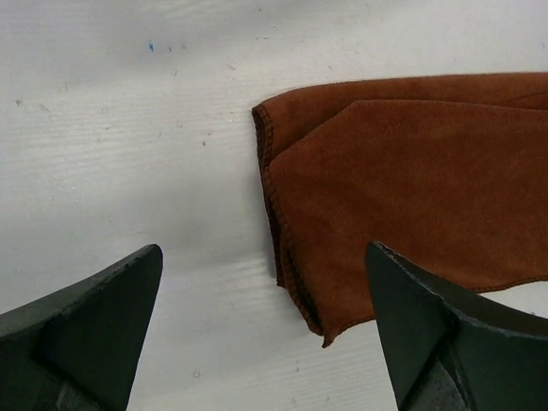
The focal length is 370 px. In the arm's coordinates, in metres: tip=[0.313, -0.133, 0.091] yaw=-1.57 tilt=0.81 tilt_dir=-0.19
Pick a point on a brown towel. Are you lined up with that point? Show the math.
Brown towel: pixel (453, 171)
Where the gripper would land if lowered straight down: (242, 220)
Error right in the image: about 0.140 m
Error up in the image: about 0.032 m
Image right, in the arm's axes = (cos(yaw), sin(yaw)) = (cos(-1.57), sin(-1.57)) = (0.001, -1.000)
Image up, in the arm's axes = (-sin(yaw), cos(yaw)) = (1.000, 0.001)
Move = error right * image right + error up * image up = 0.140 * (0.001, -1.000) + 0.032 * (1.000, 0.001) = (0.032, -0.140) m
New position = tip + move = (0.313, -0.133) + (0.032, -0.140) = (0.345, -0.273) m
Distance to move = sqrt(0.032^2 + (-0.140)^2) = 0.144 m
Lined up (within 0.02 m)? 0.144 >= 0.02, so no
